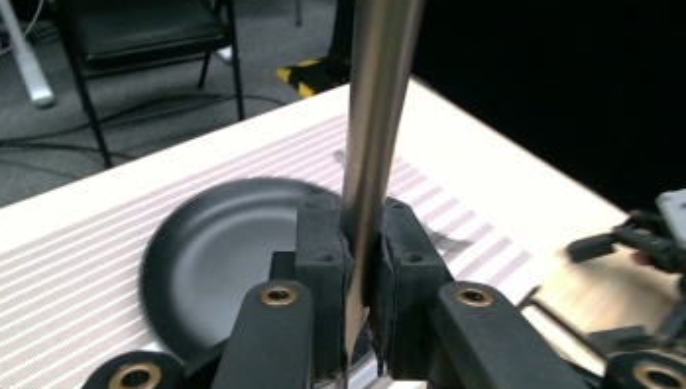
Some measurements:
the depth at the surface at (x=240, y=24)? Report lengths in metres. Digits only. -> 2.06
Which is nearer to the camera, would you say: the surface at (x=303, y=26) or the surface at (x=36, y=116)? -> surface at (x=36, y=116)
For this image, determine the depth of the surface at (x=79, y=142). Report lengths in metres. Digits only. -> 1.35
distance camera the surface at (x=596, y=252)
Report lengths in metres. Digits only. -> 0.42
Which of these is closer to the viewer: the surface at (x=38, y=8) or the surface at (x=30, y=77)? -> surface at (x=30, y=77)
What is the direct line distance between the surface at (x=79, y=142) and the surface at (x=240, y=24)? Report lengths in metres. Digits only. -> 1.03
